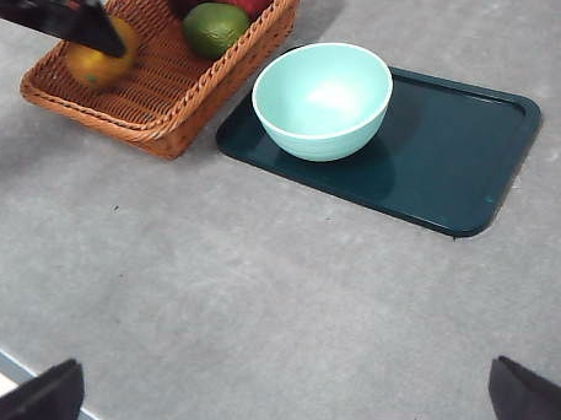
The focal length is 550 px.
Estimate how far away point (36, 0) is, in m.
0.471
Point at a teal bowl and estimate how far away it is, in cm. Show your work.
Location: (321, 97)
Edges: (258, 78), (382, 120)
Size in the image = sqrt((382 - 258)^2 + (120 - 78)^2) = 131 px
True size ≈ 11.6 cm
Distance from the camera = focal length * true size / size in the image = 550 * 11.6 / 131 = 48.7 cm
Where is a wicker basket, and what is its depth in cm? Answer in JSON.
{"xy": [200, 84], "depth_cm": 49.7}
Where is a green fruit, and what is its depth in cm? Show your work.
Location: (215, 26)
Edges: (192, 47), (233, 6)
Size in the image = sqrt((233 - 192)^2 + (47 - 6)^2) = 58 px
True size ≈ 5.9 cm
Distance from the camera = focal length * true size / size in the image = 550 * 5.9 / 58 = 55.9 cm
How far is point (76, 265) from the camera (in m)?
0.479
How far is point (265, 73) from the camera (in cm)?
48.6
